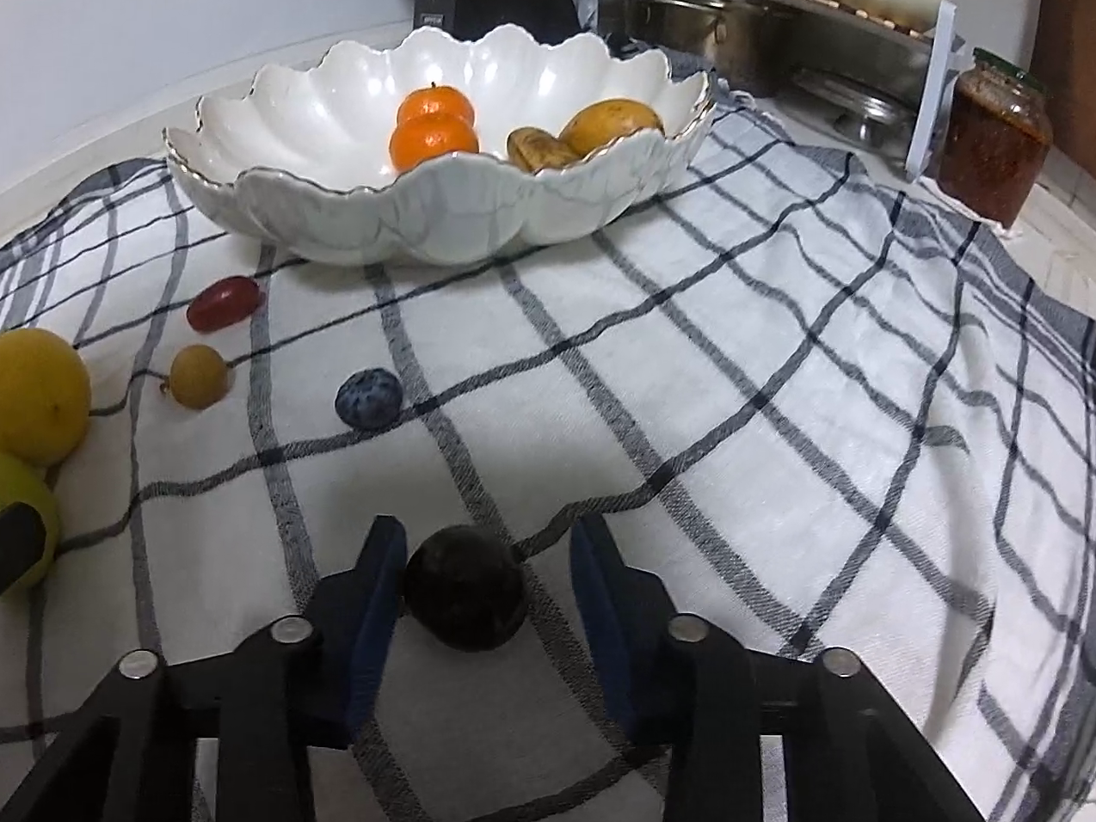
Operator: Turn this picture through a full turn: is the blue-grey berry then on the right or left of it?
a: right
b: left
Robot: b
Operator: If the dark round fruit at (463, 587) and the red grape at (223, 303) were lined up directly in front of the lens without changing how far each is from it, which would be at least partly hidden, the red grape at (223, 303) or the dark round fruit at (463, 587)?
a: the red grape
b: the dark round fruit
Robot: a
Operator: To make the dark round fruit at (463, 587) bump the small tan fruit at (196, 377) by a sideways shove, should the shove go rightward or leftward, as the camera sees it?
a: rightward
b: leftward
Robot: b
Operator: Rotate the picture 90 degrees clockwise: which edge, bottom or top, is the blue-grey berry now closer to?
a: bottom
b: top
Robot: b
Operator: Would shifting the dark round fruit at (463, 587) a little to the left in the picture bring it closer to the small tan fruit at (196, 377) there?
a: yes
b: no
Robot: a
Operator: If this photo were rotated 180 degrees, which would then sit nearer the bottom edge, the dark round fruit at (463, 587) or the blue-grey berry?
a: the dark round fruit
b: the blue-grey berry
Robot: b
